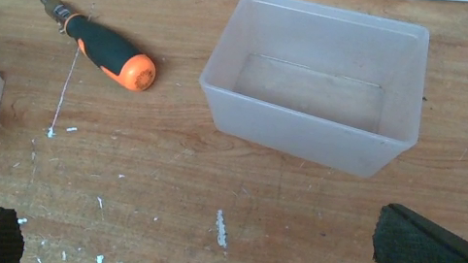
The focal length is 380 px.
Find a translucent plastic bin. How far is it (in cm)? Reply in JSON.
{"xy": [318, 83], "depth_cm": 34.3}
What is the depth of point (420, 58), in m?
0.269
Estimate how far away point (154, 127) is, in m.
0.332
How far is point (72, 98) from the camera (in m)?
0.358
